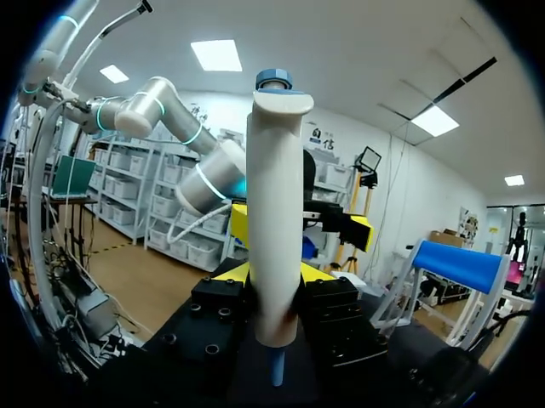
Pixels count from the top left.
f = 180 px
### In this image, which is closer: the spot at x=345, y=127 or the spot at x=311, y=92?
The spot at x=311, y=92.

### In terms of depth, which comes first from the camera: the spot at x=139, y=214 or the spot at x=367, y=74?
The spot at x=367, y=74.

### dist the spot at x=311, y=92 to the spot at x=345, y=189?
~1.4 metres.

### How much larger is the depth of the spot at x=308, y=89 than that of the spot at x=244, y=62?
~0.3 metres.

### At what distance from the camera does the spot at x=345, y=189 appear?
~1.9 metres.

### The spot at x=367, y=74 to the spot at x=308, y=89, how far?
~0.9 metres.

